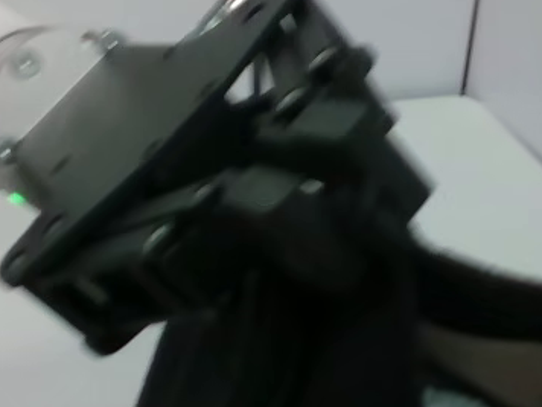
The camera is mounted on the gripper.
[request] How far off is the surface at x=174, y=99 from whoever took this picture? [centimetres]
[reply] Maybe 20.3 cm.
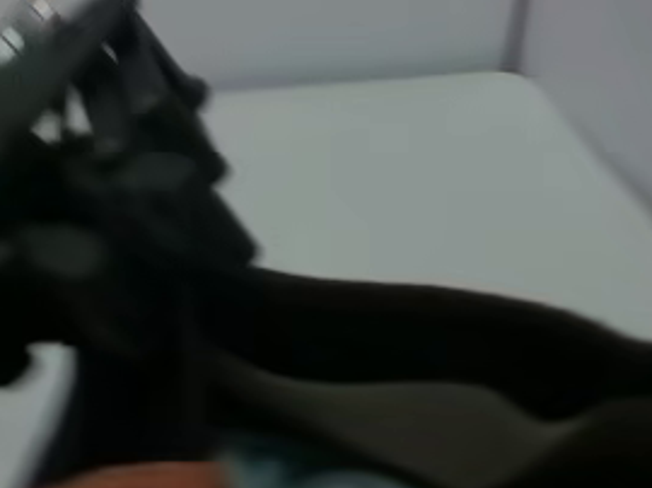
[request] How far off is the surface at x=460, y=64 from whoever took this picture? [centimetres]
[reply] Maybe 93.4 cm.
